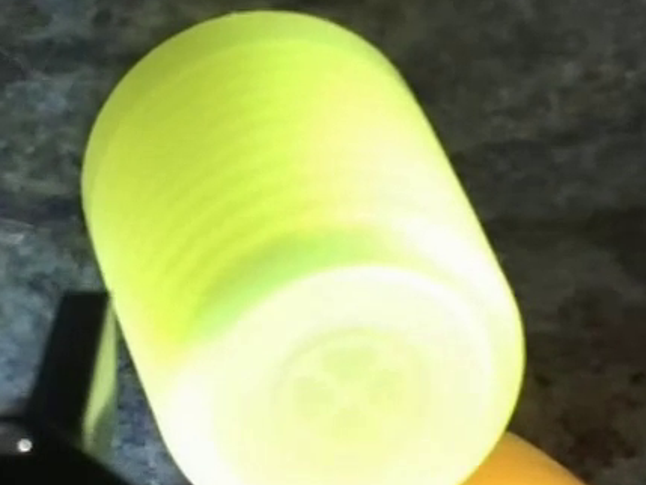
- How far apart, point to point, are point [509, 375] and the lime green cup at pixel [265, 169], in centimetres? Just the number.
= 4.8
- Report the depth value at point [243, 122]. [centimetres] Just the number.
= 18.3
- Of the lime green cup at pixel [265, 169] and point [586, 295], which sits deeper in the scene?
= point [586, 295]
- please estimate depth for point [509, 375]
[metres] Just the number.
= 0.170
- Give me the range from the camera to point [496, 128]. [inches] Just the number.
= 9.7
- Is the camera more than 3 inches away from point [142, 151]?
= Yes
